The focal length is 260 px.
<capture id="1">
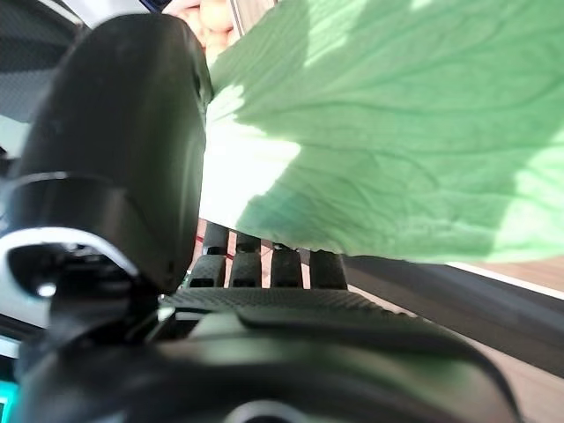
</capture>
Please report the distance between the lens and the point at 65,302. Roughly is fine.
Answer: Around 50 mm.
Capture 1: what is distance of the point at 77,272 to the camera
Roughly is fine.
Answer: Depth: 51 mm.
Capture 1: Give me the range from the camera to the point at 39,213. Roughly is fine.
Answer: Close to 43 mm.
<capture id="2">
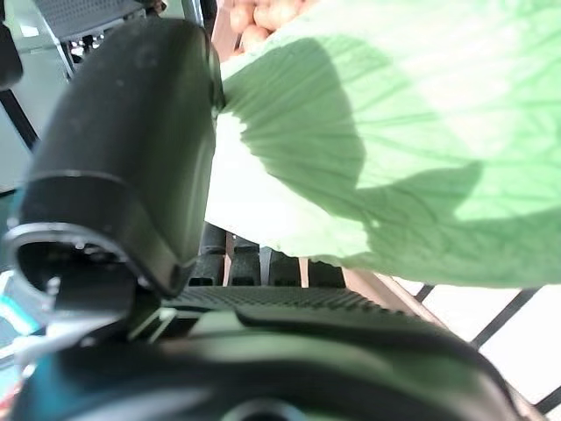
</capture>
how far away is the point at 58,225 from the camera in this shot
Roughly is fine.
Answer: Approximately 45 mm.
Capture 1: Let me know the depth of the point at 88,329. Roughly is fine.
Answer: I'd estimate 49 mm.
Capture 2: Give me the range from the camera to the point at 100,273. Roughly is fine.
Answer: Somewhere near 53 mm.
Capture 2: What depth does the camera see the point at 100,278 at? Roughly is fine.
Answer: The camera is 53 mm from the point at 100,278.
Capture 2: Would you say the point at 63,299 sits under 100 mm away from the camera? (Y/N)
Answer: Y.
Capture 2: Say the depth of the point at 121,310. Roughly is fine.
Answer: Depth: 51 mm.
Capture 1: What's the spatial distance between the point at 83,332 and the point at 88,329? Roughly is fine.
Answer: Around 1 mm.
